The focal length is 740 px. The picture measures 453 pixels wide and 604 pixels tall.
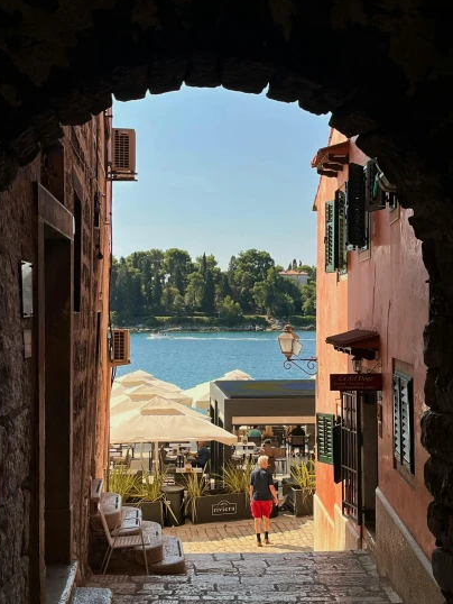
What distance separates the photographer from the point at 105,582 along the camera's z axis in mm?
7133

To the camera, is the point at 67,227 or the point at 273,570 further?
the point at 273,570

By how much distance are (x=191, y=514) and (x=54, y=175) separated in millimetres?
9628

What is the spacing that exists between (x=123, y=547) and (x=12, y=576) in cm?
432

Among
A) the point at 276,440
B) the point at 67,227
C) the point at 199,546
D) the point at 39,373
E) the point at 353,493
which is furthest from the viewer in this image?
the point at 276,440

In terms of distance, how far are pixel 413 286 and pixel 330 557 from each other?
372 centimetres

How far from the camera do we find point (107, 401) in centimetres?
1123

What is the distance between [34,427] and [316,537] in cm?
943

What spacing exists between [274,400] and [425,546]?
1117 cm

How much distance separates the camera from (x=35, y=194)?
4259 mm

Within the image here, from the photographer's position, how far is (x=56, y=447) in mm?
5539

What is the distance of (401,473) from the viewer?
24.1 feet

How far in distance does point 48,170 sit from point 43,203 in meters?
0.79

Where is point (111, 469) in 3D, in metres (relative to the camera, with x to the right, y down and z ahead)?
(-2.03, 2.96, 13.01)

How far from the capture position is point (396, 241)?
7.73m

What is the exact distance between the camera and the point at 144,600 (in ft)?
21.5

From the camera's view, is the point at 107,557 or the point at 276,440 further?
the point at 276,440

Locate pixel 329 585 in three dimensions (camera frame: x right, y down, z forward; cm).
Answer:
(103, 285, 732)

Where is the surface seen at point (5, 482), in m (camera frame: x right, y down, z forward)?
(-0.99, 0.80, 3.29)

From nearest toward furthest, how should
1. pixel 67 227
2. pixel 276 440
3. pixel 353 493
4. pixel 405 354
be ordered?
pixel 67 227, pixel 405 354, pixel 353 493, pixel 276 440

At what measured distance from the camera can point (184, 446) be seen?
809 inches

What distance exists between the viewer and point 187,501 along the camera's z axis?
532 inches

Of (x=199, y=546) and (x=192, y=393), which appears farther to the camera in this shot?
(x=192, y=393)
